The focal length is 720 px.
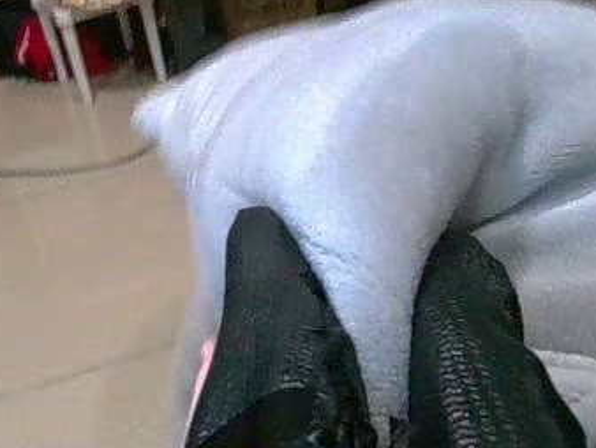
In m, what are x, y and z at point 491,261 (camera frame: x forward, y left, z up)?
(0.076, -0.020, -0.004)

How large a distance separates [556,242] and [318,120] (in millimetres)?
38

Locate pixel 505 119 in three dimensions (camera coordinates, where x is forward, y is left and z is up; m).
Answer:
(0.096, -0.028, 0.014)

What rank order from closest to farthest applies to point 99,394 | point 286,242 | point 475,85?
1. point 286,242
2. point 475,85
3. point 99,394

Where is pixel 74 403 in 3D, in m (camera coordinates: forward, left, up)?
(0.988, 0.304, -0.243)

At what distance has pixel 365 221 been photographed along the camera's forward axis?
0.072m

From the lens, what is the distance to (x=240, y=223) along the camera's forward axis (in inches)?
3.17

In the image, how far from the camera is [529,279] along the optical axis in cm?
9.6

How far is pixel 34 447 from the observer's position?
0.938 meters

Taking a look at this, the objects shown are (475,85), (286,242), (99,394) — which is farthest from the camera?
(99,394)

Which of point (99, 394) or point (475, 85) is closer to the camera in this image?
point (475, 85)

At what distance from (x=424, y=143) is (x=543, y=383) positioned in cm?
3.1

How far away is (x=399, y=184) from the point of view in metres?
0.076

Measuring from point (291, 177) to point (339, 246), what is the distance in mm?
12

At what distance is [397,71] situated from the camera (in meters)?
0.090

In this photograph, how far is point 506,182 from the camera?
98mm

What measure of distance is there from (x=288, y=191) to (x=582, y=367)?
41 mm

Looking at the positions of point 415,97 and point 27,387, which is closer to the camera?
point 415,97

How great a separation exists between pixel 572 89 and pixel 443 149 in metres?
0.032

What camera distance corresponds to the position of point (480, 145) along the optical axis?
0.091 metres

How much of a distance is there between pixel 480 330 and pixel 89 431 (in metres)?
0.965

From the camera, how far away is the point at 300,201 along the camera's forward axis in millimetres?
76
